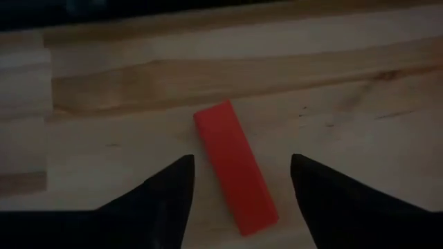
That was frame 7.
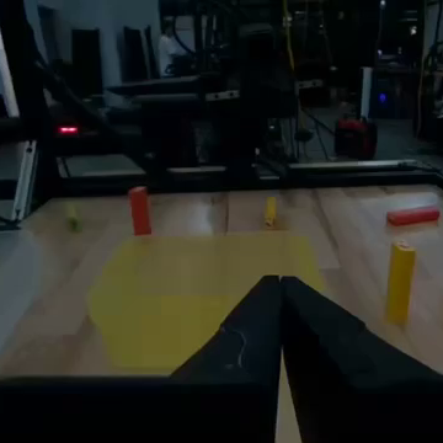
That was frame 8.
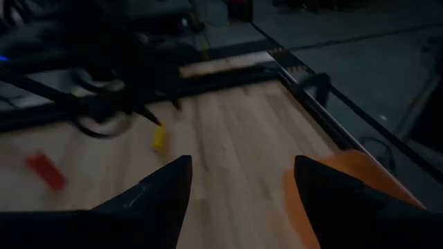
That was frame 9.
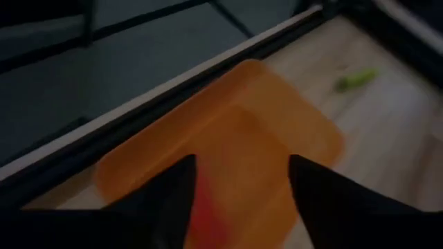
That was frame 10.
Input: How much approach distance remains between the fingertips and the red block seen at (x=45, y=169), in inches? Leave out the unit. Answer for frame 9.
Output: 8.5
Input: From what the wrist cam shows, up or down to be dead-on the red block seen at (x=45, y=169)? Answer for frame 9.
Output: down
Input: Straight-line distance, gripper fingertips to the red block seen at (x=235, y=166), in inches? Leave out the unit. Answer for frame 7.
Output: 1.1
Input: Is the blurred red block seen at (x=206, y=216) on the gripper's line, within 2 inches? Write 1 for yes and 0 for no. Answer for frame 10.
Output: 0
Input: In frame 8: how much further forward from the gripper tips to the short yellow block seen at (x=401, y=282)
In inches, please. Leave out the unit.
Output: 8.9
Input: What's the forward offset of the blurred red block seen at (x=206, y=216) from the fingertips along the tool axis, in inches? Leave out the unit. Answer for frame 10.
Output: 2.8
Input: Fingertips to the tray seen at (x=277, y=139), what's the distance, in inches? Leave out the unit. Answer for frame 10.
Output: 6.4
